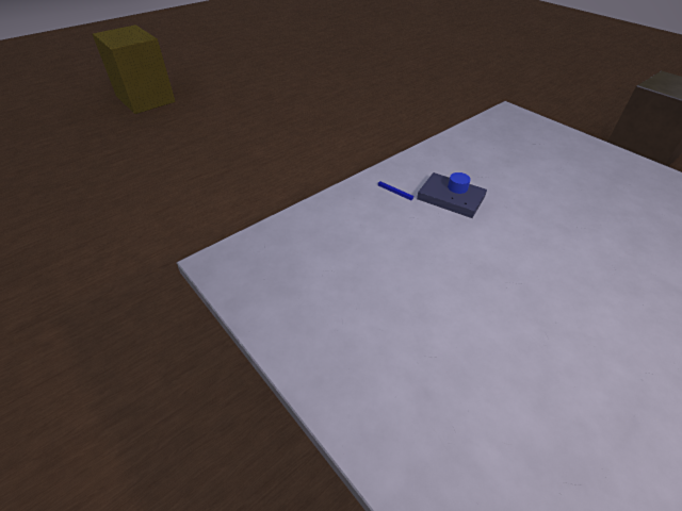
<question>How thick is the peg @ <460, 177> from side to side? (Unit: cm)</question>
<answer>4</answer>
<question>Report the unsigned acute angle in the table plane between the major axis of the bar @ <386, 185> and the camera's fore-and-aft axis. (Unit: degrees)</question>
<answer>52</answer>
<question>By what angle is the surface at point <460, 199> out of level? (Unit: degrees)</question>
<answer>1</answer>
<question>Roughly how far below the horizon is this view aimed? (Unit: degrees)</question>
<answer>45</answer>
